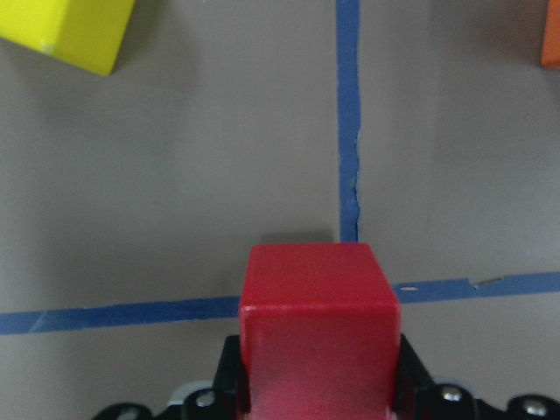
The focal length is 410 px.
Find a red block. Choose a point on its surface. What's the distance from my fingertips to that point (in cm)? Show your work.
Where the fingertips would meet: pixel (313, 357), depth ≈ 16.0 cm
Red block: pixel (319, 312), depth ≈ 12.6 cm
Forward = object depth − fingertip depth = 12.6 − 16.0 = -3.4 cm
Right of the fingertips ≈ -0.1 cm
Down from the fingertips ≈ -2.6 cm
Distance = √(forward² + right² + down²) = √((-3.4)² + (-0.1)² + (-2.6)²) = 4.3 cm
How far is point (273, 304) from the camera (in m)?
0.125
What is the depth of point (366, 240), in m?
0.180
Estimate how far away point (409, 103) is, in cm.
17.2
